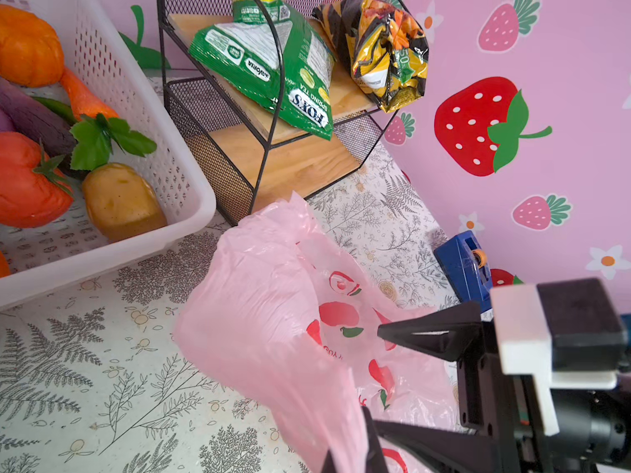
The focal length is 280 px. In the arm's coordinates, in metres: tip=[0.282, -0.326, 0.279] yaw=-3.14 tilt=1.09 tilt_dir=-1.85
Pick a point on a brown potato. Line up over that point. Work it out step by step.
Brown potato: at (124, 210)
Going straight down, the gripper lands at: (233, 440)
Gap right in the picture ≈ -0.152 m
Gap up in the picture ≈ 0.186 m
Picture right, in the arm's axes = (cos(yaw), sin(yaw)) = (cos(-3.14), sin(-3.14)) = (-1.000, -0.002)
Picture up, in the arm's axes = (-sin(yaw), cos(yaw)) = (0.002, -1.000)
Move = gap right * picture right + gap up * picture up = -0.152 * (-1.000, -0.002) + 0.186 * (0.002, -1.000) = (0.152, -0.186) m
New position = tip + move = (0.282, -0.326) + (0.152, -0.186) = (0.434, -0.512) m
Length of the move = sqrt(0.152^2 + (-0.186)^2) = 0.240 m
Lined up already (within 0.02 m)? 0.240 >= 0.02, so no
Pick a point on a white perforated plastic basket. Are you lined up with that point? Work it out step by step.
White perforated plastic basket: at (65, 245)
Going straight down, the gripper lands at: (233, 440)
Gap right in the picture ≈ -0.200 m
Gap up in the picture ≈ 0.163 m
Picture right, in the arm's axes = (cos(yaw), sin(yaw)) = (cos(-3.14), sin(-3.14)) = (-1.000, -0.002)
Picture up, in the arm's axes = (-sin(yaw), cos(yaw)) = (0.002, -1.000)
Move = gap right * picture right + gap up * picture up = -0.200 * (-1.000, -0.002) + 0.163 * (0.002, -1.000) = (0.200, -0.163) m
New position = tip + move = (0.282, -0.326) + (0.200, -0.163) = (0.482, -0.489) m
Length of the move = sqrt(0.200^2 + (-0.163)^2) = 0.258 m
Lined up (within 0.02 m)? 0.258 >= 0.02, so no
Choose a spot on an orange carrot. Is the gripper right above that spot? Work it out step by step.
Orange carrot: at (85, 104)
Going straight down, the gripper lands at: (233, 440)
Gap right in the picture ≈ -0.218 m
Gap up in the picture ≈ 0.284 m
Picture right, in the arm's axes = (cos(yaw), sin(yaw)) = (cos(-3.14), sin(-3.14)) = (-1.000, -0.002)
Picture up, in the arm's axes = (-sin(yaw), cos(yaw)) = (0.002, -1.000)
Move = gap right * picture right + gap up * picture up = -0.218 * (-1.000, -0.002) + 0.284 * (0.002, -1.000) = (0.219, -0.284) m
New position = tip + move = (0.282, -0.326) + (0.219, -0.284) = (0.501, -0.610) m
Length of the move = sqrt(0.219^2 + (-0.284)^2) = 0.359 m
Lined up (within 0.02 m)? 0.359 >= 0.02, so no
